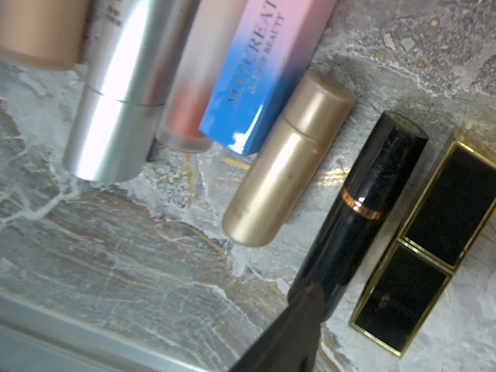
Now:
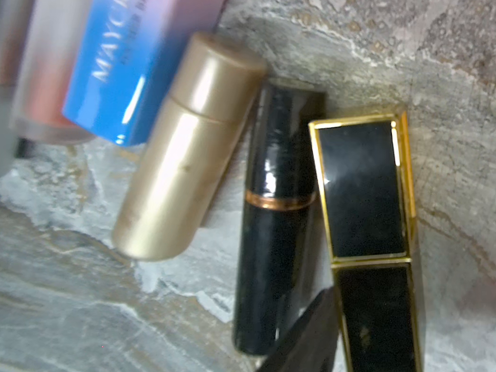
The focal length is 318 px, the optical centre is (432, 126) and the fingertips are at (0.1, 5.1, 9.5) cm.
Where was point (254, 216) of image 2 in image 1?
[335, 218]
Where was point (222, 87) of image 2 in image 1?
[322, 114]
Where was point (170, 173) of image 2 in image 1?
[274, 179]
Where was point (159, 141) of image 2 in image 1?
[270, 154]
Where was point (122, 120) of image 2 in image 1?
[244, 136]
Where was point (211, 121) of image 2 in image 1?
[310, 139]
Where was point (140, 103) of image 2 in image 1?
[257, 123]
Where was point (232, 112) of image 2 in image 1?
[325, 133]
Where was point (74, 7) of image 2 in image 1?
[214, 49]
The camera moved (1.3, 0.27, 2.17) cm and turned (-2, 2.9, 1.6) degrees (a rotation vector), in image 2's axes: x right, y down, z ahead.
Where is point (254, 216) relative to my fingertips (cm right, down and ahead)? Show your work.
Match in image 1: (335, 218)
Lens distortion: small
Without the rotation = (335, 218) rotated by (2, -2.9, -1.6) degrees = (321, 210)
Shift in x = 321 - 254 = 67 px
Pixels from centre = 321 - 432 = -111 px
Depth = (focal length * move right - pixels from centre * move ahead) / shift = (318 * 1.3 - (-111) * 2.17) / 67 = (413.4 - (-240.87)) / 67 = 654.27 / 67 = 9.8 cm
Right of the camera: about -5.5 cm
Down from the camera: about 2.6 cm
From the fingertips = (right, down, depth) - fingertips = (-5.5, 2.6, 9.8) - (0.1, 5.1, 9.5) = (-5.6, -2.5, 0.3) cm
Between the fingers? no
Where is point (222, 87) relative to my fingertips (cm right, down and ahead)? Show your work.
Match in image 1: (322, 114)
Lens distortion: small
Without the rotation = (322, 114) rotated by (2, -2.9, -1.6) degrees = (303, 106)
Shift in x = 303 - 222 = 81 px
Pixels from centre = 303 - 432 = -129 px
Depth = (focal length * move right - pixels from centre * move ahead) / shift = (318 * 1.3 - (-129) * 2.17) / 81 = (413.4 - (-279.93)) / 81 = 693.33 / 81 = 8.6 cm
Right of the camera = (x - centre x) * depth / focal length = (222 - 432) * 8.6 / 318 = -5.7 cm
Down from the camera = (y - centre y) * depth / focal length = (87 - 126) * 8.6 / 318 = -1.1 cm
From the fingertips = (right, down, depth) - fingertips = (-5.7, -1.1, 8.6) - (0.1, 5.1, 9.5) = (-5.8, -6.2, -0.9) cm
Between the fingers? no
